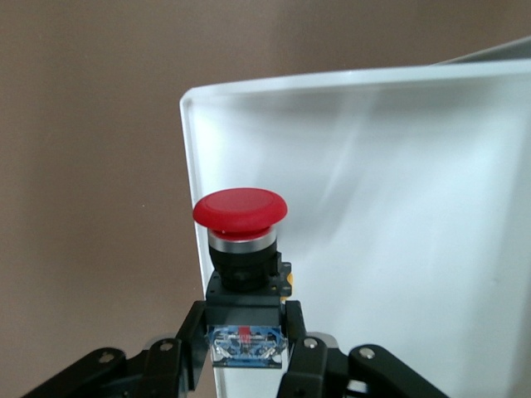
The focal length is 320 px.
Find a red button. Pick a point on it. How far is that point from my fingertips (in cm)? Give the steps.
Where the fingertips would meet: at (246, 317), depth: about 16.4 cm
Red button: at (238, 213), depth: about 13.1 cm
Ahead = object depth - fingertip depth = 13.1 - 16.4 = -3.3 cm
Right of the fingertips: about -0.1 cm
Down from the fingertips: about -5.4 cm
Distance = sqrt(ahead^2 + right^2 + down^2) = sqrt((-3.3)^2 + (-0.1)^2 + (-5.4)^2) = 6.3 cm
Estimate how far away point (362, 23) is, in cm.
29.7
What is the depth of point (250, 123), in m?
0.215
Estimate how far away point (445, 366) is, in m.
0.310
